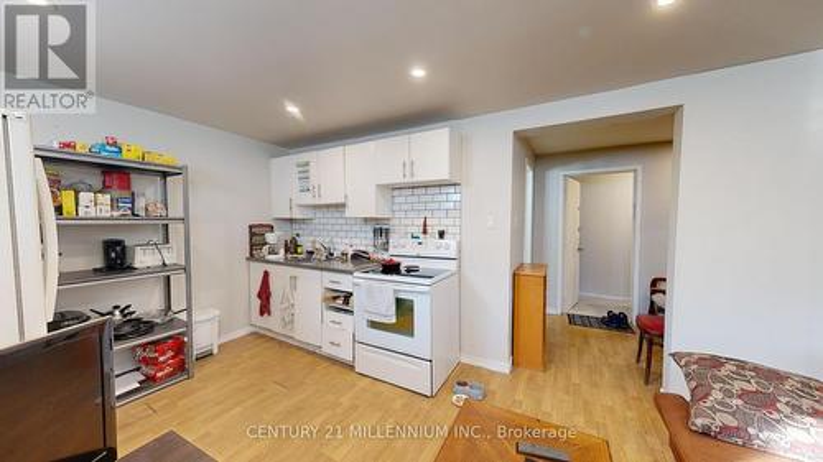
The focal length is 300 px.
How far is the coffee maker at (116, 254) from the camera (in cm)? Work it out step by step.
Edge pixels: (115, 238), (115, 270)
Real size ≈ 25.5 cm
Size in the image = 270 - 238 = 32 px
Depth = focal length * real size / size in the image = 300 * 25.5 / 32 = 239.1 cm
